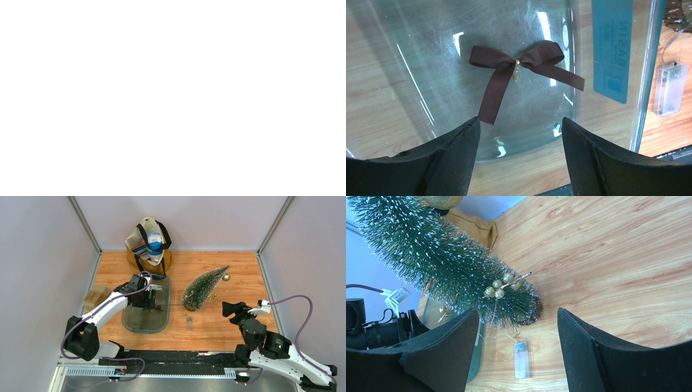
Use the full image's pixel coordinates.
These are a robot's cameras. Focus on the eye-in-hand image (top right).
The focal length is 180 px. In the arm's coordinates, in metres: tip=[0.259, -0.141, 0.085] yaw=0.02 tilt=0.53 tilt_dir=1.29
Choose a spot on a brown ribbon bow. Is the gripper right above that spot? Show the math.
Brown ribbon bow: pixel (534, 58)
Spot straight below the gripper: (510, 90)
Gap right in the picture ≈ 0.025 m
Gap up in the picture ≈ 0.042 m
Picture right, in the arm's axes = (cos(yaw), sin(yaw)) = (cos(0.02), sin(0.02)) = (1.000, 0.020)
Picture up, in the arm's axes = (-sin(yaw), cos(yaw)) = (-0.020, 1.000)
Move = gap right × picture right + gap up × picture up = 0.025 × (1.000, 0.020) + 0.042 × (-0.020, 1.000) = (0.024, 0.043) m
New position = tip + move = (0.259, -0.141) + (0.024, 0.043) = (0.283, -0.098) m
Distance to move = √(0.024² + 0.043²) = 0.049 m
Lined up (within 0.02 m)? 0.049 ≥ 0.02, so no
